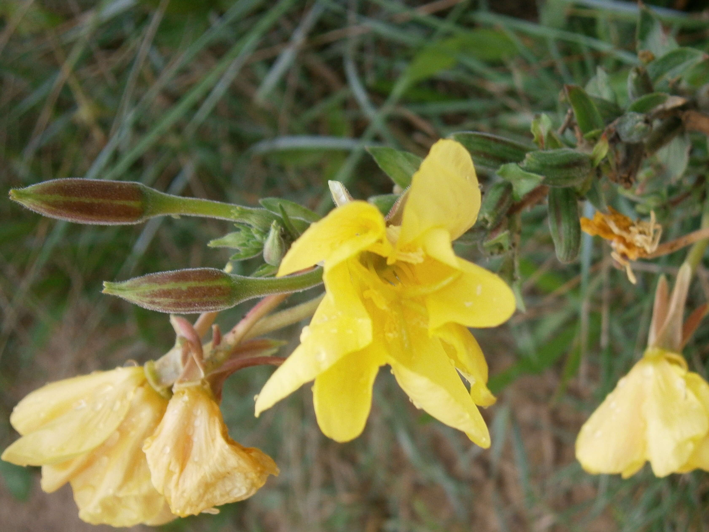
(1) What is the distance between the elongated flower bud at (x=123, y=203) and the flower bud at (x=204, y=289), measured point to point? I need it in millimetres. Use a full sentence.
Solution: The actual distance between the elongated flower bud at (x=123, y=203) and the flower bud at (x=204, y=289) is close to 24 millimetres.
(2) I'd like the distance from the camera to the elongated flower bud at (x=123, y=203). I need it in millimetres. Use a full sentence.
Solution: From where the picture was taken, the elongated flower bud at (x=123, y=203) is about 146 millimetres away.
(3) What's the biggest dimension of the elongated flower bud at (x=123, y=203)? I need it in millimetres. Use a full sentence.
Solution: Judging from the image, the elongated flower bud at (x=123, y=203) is about 44 millimetres long.
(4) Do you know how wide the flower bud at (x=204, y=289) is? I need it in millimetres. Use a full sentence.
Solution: The true width of the flower bud at (x=204, y=289) is 7 millimetres.
